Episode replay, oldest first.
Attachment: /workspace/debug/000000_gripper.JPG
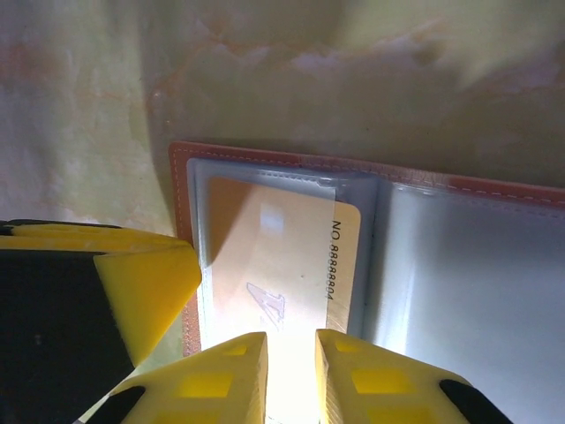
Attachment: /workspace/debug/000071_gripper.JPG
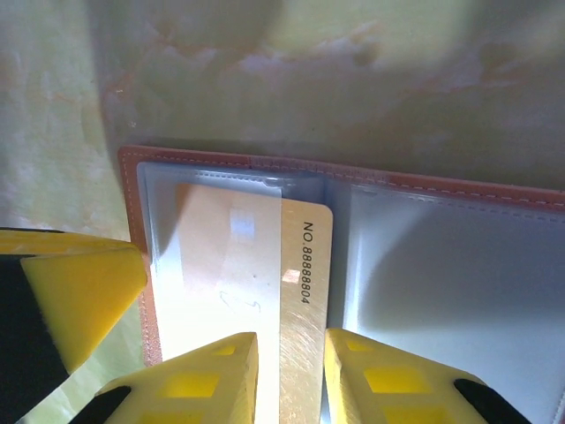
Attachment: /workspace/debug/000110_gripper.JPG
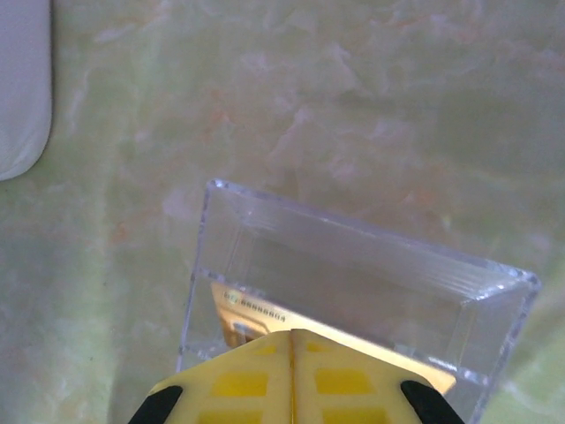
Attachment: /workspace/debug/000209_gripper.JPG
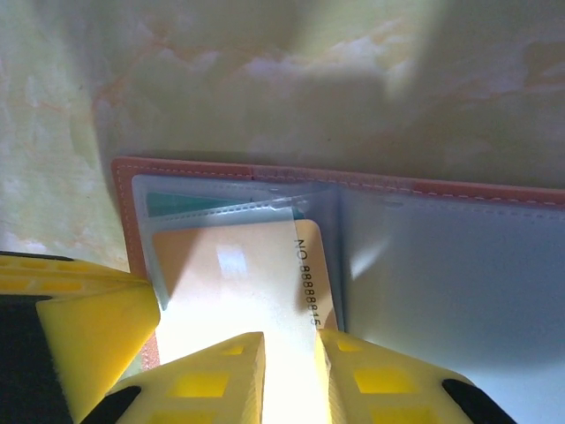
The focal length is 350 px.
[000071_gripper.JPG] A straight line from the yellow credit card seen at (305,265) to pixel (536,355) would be 6.0 centimetres long.
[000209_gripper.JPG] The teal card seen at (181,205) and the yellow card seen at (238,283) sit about 3.1 centimetres from each other.
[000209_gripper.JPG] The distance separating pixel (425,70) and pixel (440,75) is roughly 0.3 centimetres.
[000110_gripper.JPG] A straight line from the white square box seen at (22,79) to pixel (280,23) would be 15.7 centimetres long.
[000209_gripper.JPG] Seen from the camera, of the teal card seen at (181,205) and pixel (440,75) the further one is the teal card seen at (181,205).
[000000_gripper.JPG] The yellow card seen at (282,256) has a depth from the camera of 10.6 centimetres.
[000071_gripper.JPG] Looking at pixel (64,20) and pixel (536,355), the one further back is pixel (64,20).
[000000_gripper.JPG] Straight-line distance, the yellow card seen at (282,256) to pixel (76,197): 14.2 centimetres.
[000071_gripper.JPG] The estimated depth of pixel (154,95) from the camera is 12.1 centimetres.
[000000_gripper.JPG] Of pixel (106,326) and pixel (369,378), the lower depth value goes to pixel (369,378).
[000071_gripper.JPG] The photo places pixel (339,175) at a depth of 9.7 centimetres.
